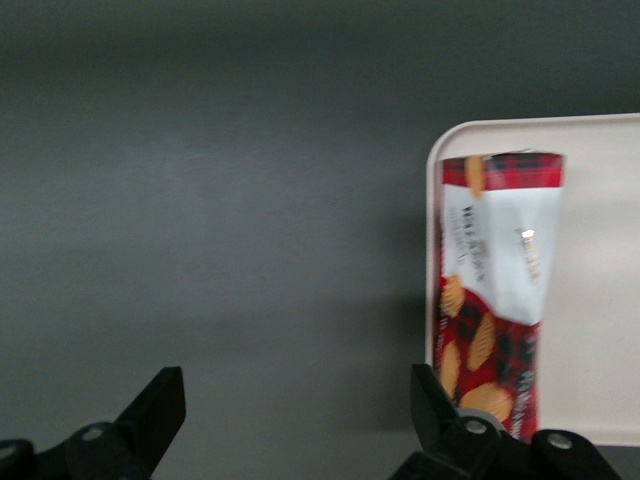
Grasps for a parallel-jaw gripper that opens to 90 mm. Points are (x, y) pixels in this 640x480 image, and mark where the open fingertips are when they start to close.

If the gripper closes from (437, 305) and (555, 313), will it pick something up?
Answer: Yes

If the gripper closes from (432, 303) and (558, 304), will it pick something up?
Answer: Yes

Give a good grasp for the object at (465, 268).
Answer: [[432, 291], [570, 275]]

